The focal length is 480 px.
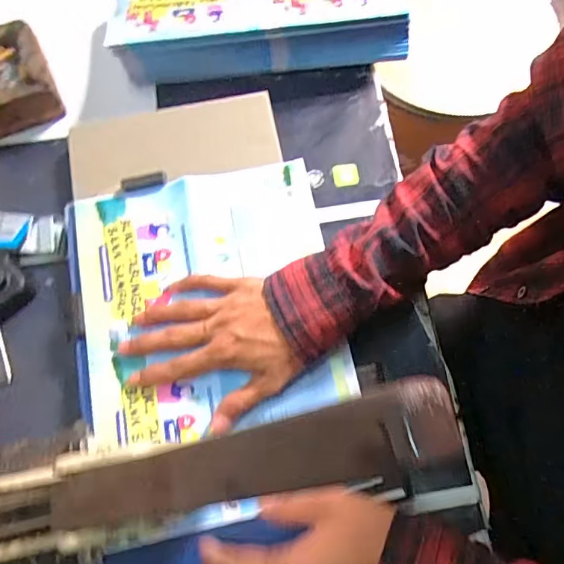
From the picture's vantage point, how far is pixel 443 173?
365 mm

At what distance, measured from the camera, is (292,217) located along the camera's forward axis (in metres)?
0.469

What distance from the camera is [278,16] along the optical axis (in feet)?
1.665

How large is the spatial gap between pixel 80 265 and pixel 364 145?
30.9cm

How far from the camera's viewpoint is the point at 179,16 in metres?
0.523

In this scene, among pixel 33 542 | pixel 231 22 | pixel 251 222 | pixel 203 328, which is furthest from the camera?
pixel 231 22

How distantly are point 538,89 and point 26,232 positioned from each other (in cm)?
45.7

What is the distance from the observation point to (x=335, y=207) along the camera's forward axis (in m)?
0.485

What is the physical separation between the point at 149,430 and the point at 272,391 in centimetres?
10.8

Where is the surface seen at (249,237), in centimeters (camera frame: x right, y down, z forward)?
(-2.9, -4.0, 45.6)

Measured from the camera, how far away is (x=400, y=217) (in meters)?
0.368

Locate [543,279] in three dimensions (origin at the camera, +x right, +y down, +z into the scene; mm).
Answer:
(220, -2, 383)

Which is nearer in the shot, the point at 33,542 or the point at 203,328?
the point at 33,542

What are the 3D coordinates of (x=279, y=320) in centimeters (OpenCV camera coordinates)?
(-0.1, 3.1, 37.5)

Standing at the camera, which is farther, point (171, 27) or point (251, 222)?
point (171, 27)

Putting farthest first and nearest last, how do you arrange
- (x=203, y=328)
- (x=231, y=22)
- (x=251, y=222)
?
(x=231, y=22) > (x=251, y=222) > (x=203, y=328)

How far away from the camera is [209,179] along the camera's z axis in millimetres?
463

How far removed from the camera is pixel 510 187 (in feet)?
1.124

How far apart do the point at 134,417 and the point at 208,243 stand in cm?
16.3

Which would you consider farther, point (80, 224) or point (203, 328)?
point (80, 224)

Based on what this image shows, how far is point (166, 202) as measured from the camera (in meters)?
0.463

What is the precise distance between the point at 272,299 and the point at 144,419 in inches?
5.75

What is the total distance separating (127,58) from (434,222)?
0.362 meters
